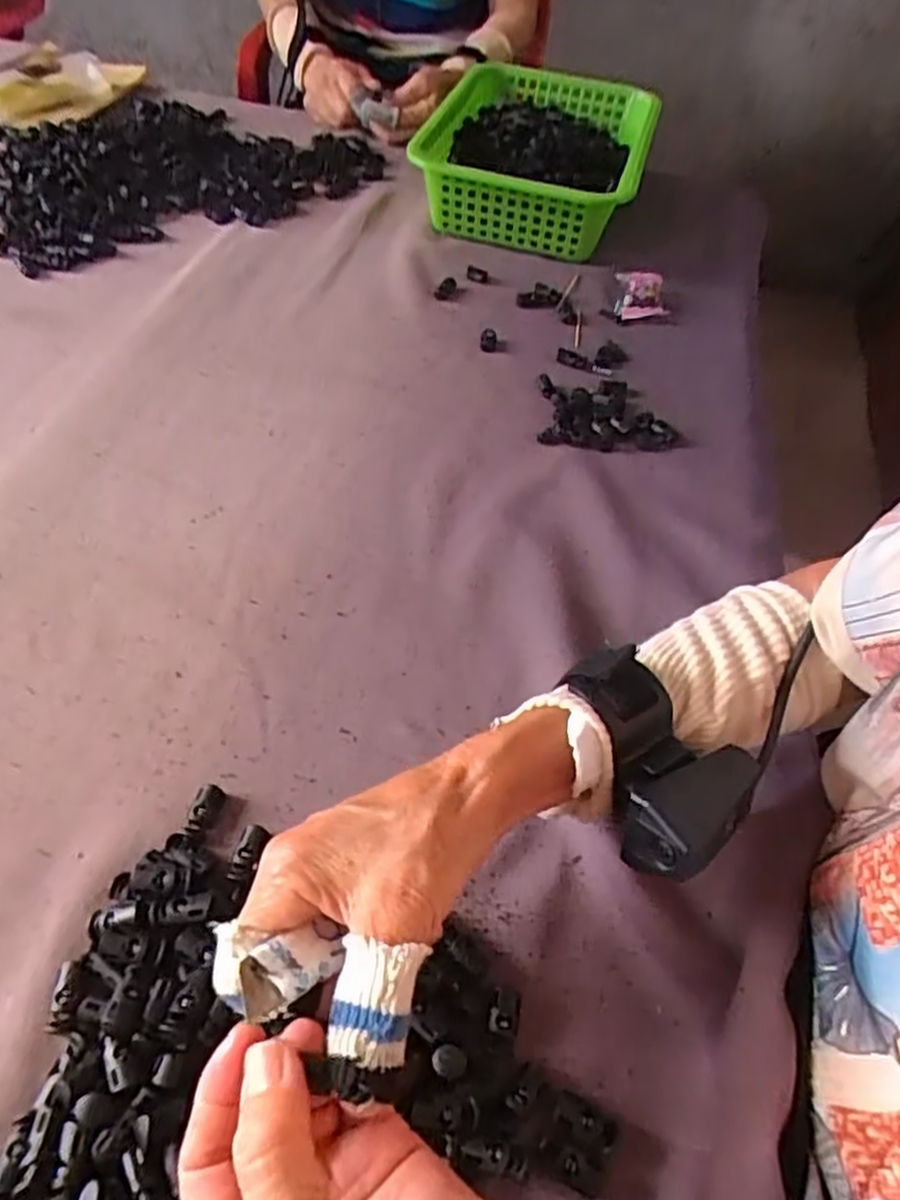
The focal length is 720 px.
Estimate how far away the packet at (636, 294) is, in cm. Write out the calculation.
Endpoints: (612, 311), (666, 311)
True size ≈ 5.1 cm
Size in pixels = 666 - 612 = 54 px
Distance = focal length * true size / size in pixels = 720 * 5.1 / 54 = 68.0 cm
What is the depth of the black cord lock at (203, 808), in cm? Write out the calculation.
Endpoints: (216, 784), (194, 832)
True size ≈ 2.7 cm
Size in pixels = sqrt((216 - 194)^2 + (832 - 784)^2) = 53 px
Distance = focal length * true size / size in pixels = 720 * 2.7 / 53 = 36.7 cm
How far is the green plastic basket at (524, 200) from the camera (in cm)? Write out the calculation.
Endpoints: (414, 136), (640, 186)
True size ≈ 24.5 cm
Size in pixels = sqrt((640 - 414)^2 + (186 - 136)^2) = 231 px
Distance = focal length * true size / size in pixels = 720 * 24.5 / 231 = 76.4 cm
